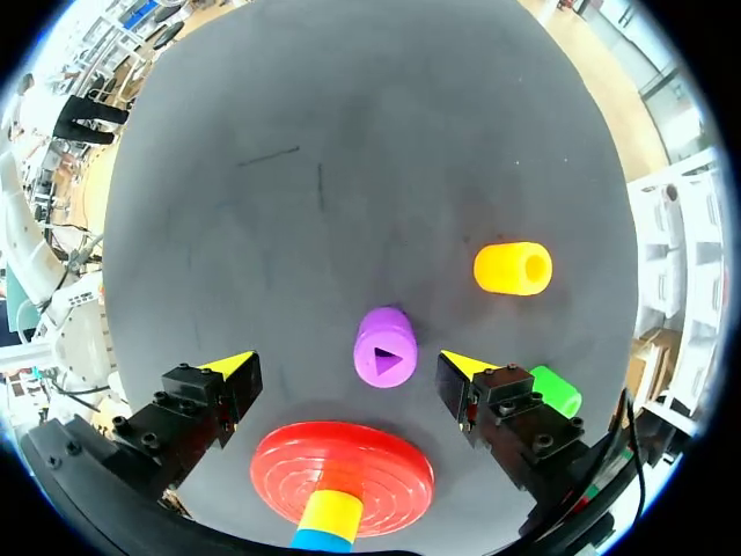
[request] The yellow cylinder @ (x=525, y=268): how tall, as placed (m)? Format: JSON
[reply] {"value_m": 0.052}
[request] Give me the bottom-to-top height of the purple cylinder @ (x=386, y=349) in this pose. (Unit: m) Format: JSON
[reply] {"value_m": 0.052}
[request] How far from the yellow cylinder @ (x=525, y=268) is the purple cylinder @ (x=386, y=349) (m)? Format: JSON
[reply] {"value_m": 0.079}
